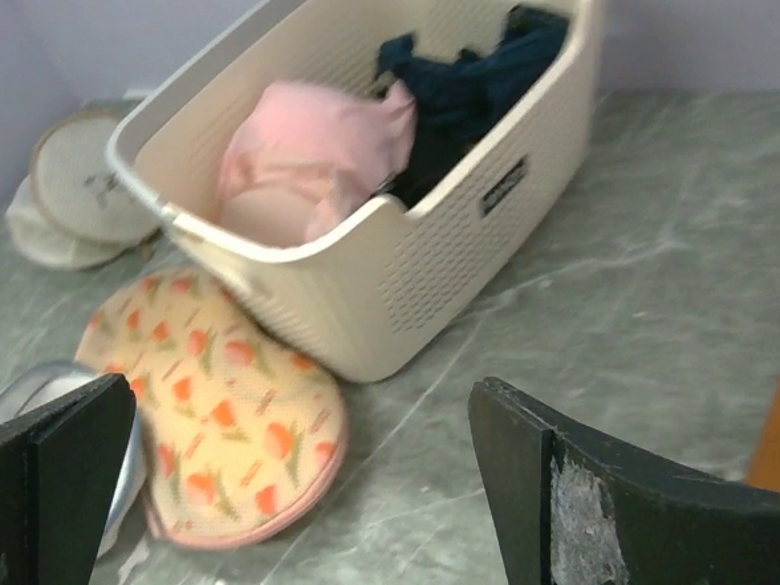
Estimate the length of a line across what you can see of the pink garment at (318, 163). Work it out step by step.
Real size ≈ 16.6 cm
Edge pixels: (221, 165), (406, 163)
Size in pixels = √((406 - 221)² + (165 - 163)²) = 185 px
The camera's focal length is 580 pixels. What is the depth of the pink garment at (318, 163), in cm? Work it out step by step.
Depth = focal length × real size / size in pixels = 580 × 16.6 / 185 = 52.0 cm
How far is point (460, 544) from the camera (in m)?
0.401
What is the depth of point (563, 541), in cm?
9.1
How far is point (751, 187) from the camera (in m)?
0.484
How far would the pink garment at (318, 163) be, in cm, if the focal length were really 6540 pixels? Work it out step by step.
Depth = focal length × real size / size in pixels = 6540 × 16.6 / 185 = 586.8 cm
